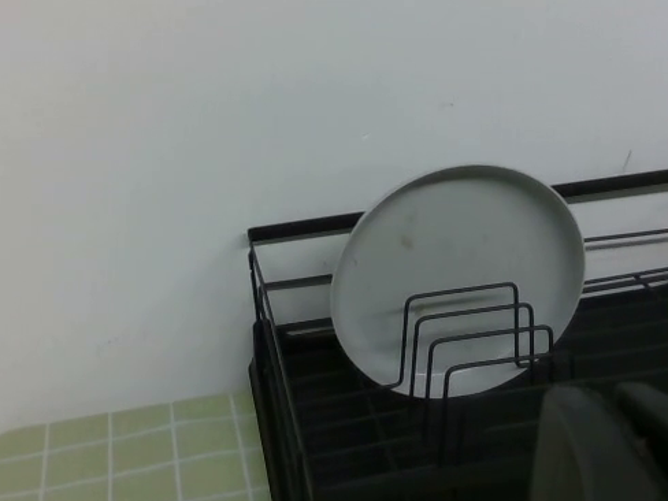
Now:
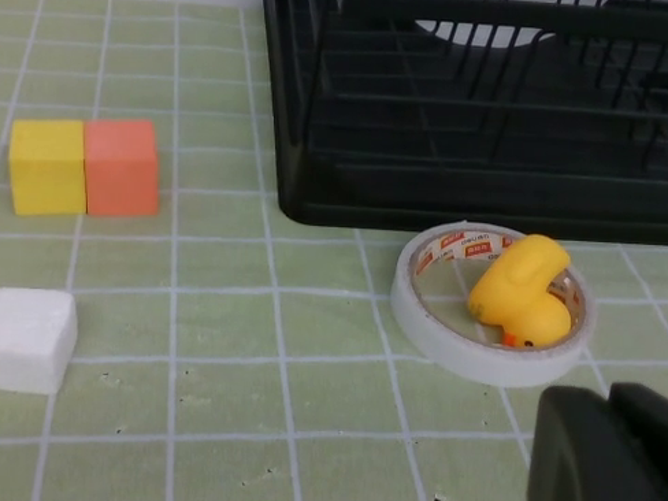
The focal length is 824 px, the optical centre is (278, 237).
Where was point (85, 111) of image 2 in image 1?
out of view
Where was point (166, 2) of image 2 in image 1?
[161, 403]
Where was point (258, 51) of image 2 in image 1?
[252, 445]
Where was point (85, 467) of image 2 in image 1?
out of view
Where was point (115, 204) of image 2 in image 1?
out of view
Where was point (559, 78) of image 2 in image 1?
[536, 425]
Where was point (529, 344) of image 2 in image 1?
out of view
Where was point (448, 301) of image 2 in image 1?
out of view
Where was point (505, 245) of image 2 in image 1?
out of view
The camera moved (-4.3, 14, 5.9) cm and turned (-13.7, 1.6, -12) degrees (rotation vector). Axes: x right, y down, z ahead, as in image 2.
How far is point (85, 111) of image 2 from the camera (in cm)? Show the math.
In image 1: out of view, so can't triangulate
Estimated depth: about 54.5 cm
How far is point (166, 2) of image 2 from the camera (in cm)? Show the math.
In image 1: (161, 403)
Lens distortion: small
Corrected for the turn = (161, 403) rotated by (13.7, -1.6, 12) degrees = (128, 176)
Disparity in y = 176 - 2 = 174 px
Pixels from centre = 176 - 237 = -61 px
Depth = (focal length * move down - pixels from centre * move ahead) / disparity = (824 * 14 - (-61) * 5.9) / 174 = (11536 - (-359.9)) / 174 = 11895.9 / 174 = 68.4 cm
